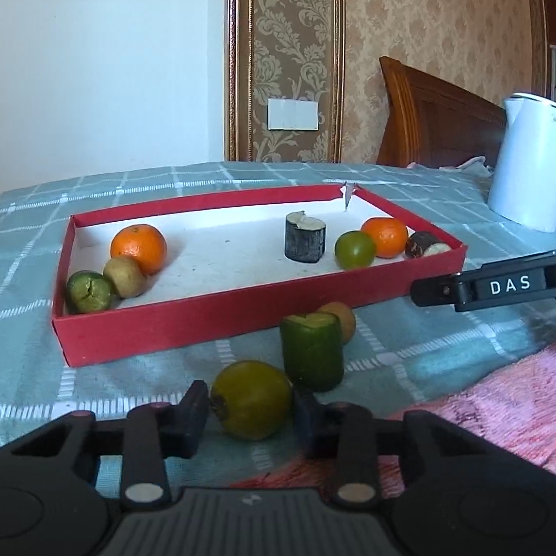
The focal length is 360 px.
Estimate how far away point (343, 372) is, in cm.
17.8
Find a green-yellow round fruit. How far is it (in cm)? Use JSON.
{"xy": [251, 396], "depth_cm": 13.4}
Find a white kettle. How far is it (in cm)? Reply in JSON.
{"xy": [531, 185], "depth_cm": 44.3}
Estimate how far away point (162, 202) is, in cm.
34.1
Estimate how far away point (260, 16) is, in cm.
72.8
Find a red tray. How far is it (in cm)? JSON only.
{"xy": [232, 297], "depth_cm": 19.4}
